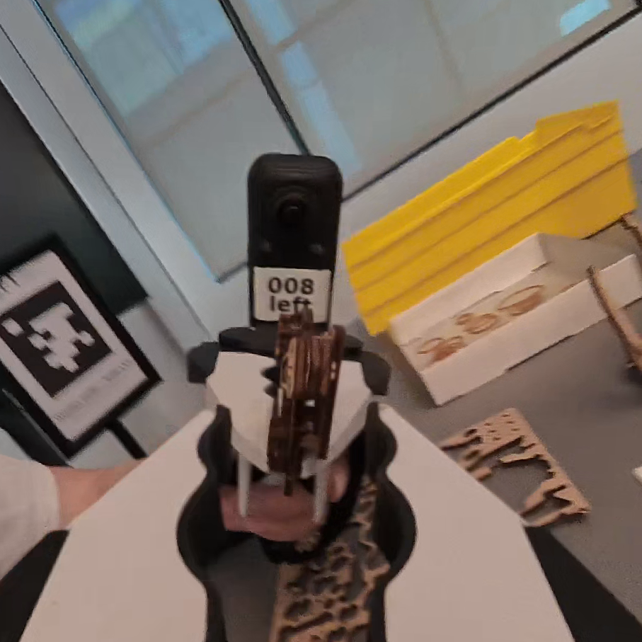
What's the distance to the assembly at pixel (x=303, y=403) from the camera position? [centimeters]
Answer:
It's 15 centimeters away.
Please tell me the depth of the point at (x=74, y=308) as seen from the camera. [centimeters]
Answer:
About 101 centimeters from the camera.
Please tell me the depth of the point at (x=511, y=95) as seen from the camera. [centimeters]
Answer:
Looks like 290 centimeters.
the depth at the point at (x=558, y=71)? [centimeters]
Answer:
The point at (x=558, y=71) sits about 288 centimeters away.
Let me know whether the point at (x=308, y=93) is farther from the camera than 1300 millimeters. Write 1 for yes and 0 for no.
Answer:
1
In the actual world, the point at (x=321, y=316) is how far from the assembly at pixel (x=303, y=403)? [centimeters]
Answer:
Best guess: 17 centimeters.
